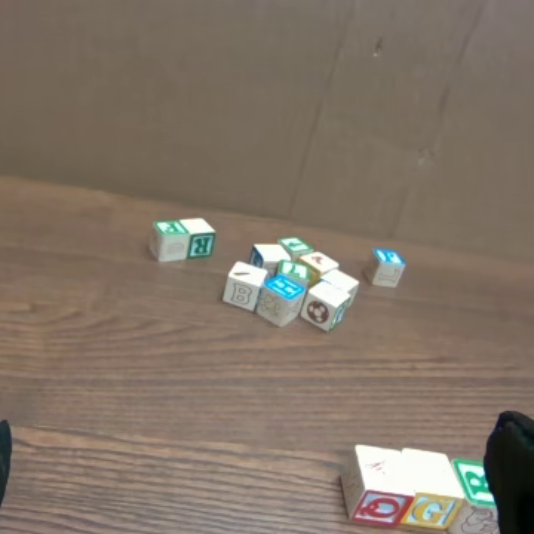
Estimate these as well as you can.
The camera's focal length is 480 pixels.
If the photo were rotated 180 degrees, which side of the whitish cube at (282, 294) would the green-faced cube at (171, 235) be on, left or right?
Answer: Right
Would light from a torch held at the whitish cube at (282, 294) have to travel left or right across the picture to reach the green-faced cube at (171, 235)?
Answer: Left
